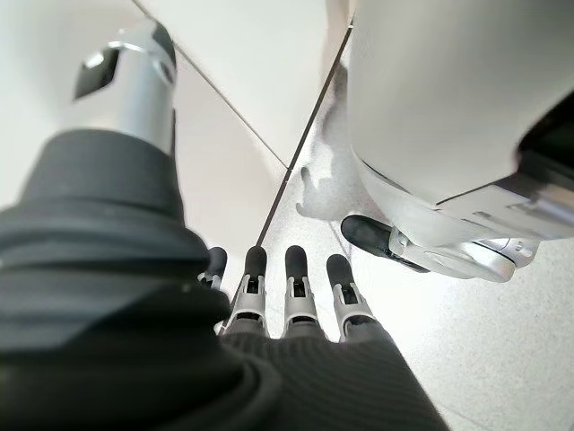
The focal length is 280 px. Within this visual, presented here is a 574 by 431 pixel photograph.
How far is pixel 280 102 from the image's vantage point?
0.46 m

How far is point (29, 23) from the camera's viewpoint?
6.25 inches

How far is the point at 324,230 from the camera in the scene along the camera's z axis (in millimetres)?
645

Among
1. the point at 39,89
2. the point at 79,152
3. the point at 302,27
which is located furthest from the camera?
the point at 302,27

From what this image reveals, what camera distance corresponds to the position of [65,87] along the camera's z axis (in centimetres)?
18.5

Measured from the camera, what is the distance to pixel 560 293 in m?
0.53

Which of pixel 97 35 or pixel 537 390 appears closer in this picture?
pixel 97 35

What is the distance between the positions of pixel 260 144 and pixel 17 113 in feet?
1.03

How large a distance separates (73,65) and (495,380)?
775mm

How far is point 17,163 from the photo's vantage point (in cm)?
17.6

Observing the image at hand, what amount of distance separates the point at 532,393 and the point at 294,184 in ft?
1.93

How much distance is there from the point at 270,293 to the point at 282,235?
0.440 ft

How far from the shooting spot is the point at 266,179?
0.52 m

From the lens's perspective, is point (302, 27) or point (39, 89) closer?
point (39, 89)

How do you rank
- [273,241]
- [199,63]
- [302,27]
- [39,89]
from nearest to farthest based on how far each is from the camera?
1. [39,89]
2. [199,63]
3. [302,27]
4. [273,241]

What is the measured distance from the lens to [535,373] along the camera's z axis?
0.52m

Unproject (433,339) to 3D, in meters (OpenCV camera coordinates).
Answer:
(0.327, 0.278, 0.569)

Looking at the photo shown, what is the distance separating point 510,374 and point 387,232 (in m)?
0.33

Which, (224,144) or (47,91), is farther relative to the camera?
(224,144)

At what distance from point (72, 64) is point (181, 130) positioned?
11.0 centimetres

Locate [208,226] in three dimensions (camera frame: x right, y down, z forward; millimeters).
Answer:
(-84, 39, 399)

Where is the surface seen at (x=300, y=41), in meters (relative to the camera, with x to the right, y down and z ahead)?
(0.050, -0.244, 0.443)

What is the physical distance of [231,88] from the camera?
0.33 metres
